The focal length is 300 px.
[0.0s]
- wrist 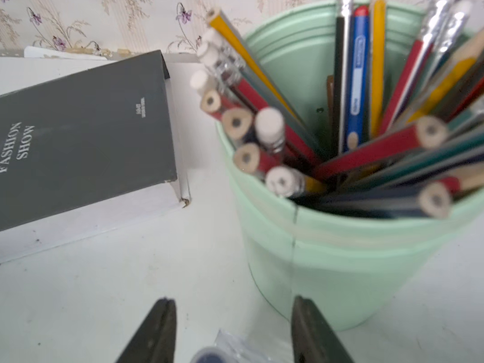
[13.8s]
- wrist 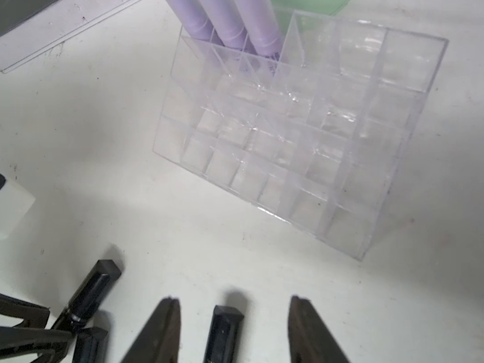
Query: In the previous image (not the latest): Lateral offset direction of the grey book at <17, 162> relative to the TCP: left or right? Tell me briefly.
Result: Pretty sure it's left.
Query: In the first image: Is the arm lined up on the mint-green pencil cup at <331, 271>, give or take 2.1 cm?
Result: No.
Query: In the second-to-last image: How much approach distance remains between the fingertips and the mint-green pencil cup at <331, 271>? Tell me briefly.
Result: 1.0 cm from the fingertips.
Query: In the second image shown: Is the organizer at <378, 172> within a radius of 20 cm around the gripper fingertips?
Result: Yes.
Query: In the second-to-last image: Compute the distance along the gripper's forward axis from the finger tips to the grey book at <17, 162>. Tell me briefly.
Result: Around 16.4 cm forward.
